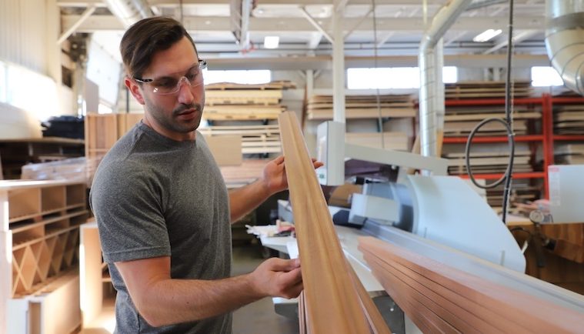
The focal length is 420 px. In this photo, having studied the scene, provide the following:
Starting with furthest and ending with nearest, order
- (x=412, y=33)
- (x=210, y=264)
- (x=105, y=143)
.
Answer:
(x=412, y=33)
(x=105, y=143)
(x=210, y=264)

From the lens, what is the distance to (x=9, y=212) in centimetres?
290

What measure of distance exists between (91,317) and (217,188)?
2.78 m

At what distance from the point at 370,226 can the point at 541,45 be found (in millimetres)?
7577

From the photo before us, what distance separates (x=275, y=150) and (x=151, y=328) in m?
5.73

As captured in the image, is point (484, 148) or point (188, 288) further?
point (484, 148)

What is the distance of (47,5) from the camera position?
5.71 meters

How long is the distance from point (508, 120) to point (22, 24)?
18.0 ft

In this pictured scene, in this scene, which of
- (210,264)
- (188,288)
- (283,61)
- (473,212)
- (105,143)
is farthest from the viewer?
(283,61)

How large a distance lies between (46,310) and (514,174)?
6.54m

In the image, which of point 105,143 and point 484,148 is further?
point 484,148

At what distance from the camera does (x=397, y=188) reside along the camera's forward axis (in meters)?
2.54

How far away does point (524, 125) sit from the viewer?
687 centimetres

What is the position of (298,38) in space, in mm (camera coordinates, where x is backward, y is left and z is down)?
(-7988, -116, -2434)

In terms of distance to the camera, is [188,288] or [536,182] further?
[536,182]

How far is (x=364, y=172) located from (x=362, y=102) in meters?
4.51

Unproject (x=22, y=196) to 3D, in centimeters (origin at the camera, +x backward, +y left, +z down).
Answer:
(-307, 196, 22)

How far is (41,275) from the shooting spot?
3.21m

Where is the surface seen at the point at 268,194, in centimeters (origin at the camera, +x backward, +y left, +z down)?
(-129, 7, 8)

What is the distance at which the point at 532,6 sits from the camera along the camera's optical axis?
696cm

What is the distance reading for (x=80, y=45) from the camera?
6508 mm

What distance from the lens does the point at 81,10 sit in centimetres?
639

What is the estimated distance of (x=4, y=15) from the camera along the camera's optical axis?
4707 millimetres
